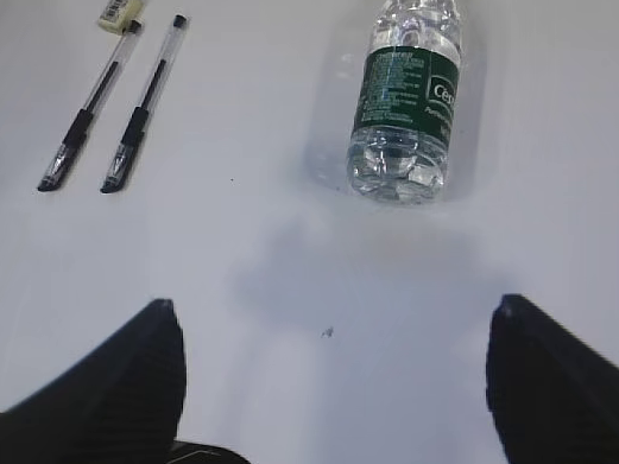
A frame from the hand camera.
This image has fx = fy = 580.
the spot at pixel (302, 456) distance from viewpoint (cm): 35.1
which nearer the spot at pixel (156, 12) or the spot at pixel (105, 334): spot at pixel (105, 334)
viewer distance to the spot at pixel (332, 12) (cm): 42.8
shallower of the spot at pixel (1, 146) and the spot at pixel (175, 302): spot at pixel (175, 302)
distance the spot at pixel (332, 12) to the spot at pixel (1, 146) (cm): 27.7
